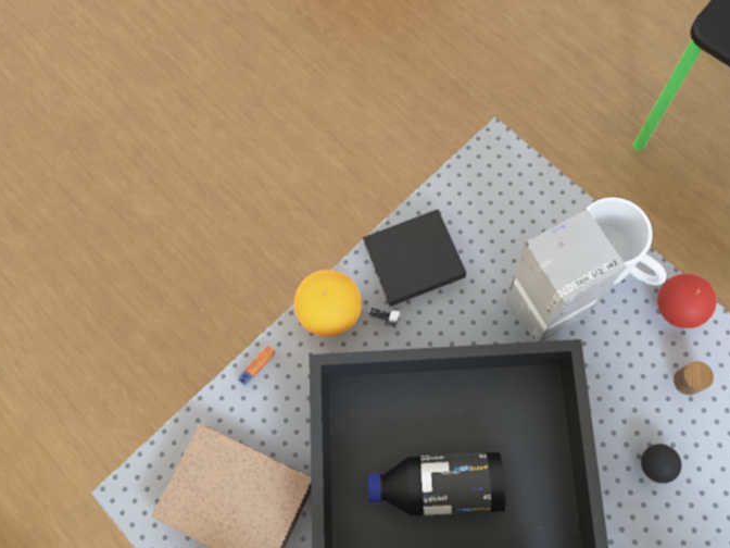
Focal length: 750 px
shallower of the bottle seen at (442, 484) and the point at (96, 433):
The bottle seen at (442, 484).
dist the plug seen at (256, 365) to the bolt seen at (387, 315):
166 mm.
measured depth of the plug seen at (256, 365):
894 mm.
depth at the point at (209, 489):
835 mm.
